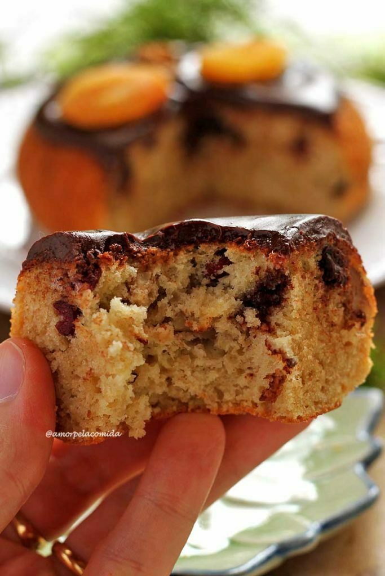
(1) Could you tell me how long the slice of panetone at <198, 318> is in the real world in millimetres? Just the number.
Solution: 85
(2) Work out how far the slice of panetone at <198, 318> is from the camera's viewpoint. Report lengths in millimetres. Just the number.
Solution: 249
